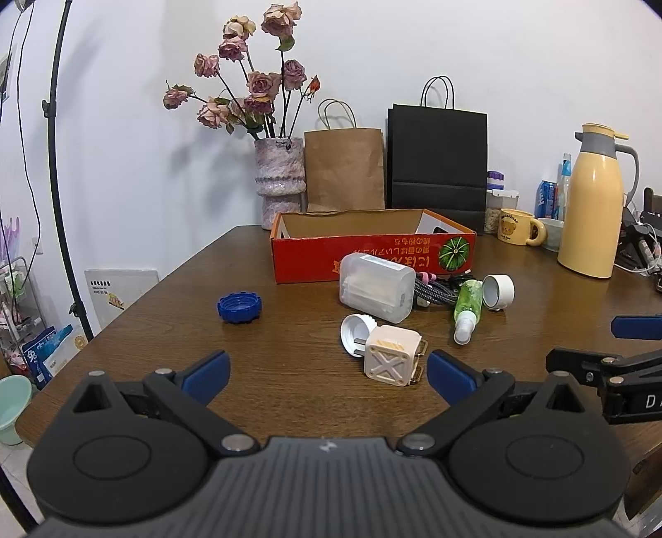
grip width for the blue lid seen at <242, 307>: 5 cm
the brown paper bag seen at <343, 159> depth value: 78 cm
